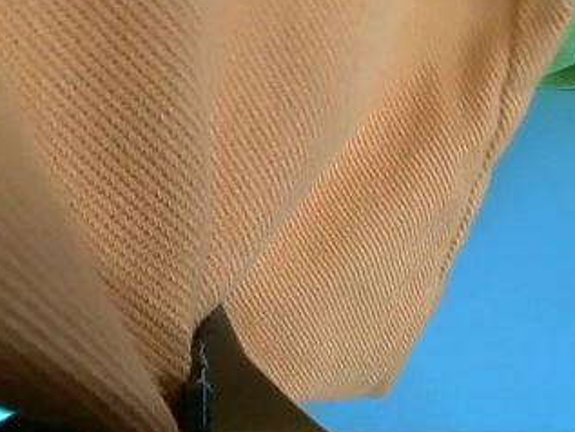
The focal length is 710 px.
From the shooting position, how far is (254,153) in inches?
4.83

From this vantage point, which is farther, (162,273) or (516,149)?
(516,149)

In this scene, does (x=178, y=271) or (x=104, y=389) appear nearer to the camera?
(x=104, y=389)

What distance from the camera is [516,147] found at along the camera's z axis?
1.392 ft

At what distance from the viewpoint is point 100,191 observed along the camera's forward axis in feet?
0.334

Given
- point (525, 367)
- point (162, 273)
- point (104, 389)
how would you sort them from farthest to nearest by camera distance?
point (525, 367), point (162, 273), point (104, 389)

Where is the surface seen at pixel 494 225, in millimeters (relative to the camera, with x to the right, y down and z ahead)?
(112, 6, 403)

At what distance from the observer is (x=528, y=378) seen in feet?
1.168

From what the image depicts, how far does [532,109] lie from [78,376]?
0.397m

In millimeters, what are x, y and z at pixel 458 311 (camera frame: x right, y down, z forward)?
(89, 50, 384)

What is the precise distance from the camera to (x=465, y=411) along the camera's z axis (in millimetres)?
357

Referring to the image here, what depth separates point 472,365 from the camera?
36.7 centimetres

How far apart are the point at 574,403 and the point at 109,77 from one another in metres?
0.309

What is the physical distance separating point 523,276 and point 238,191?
29.5cm

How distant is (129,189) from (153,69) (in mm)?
18

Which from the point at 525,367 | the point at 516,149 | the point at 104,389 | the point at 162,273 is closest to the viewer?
the point at 104,389

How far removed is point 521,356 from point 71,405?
317 mm

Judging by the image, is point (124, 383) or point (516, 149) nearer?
point (124, 383)

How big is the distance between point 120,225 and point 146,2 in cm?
3.3

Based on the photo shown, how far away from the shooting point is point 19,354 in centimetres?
8.1

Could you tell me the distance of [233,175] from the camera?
120 mm

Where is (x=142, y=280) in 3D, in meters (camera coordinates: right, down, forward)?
(-0.022, 0.010, 0.105)

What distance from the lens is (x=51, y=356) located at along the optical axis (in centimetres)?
8.2
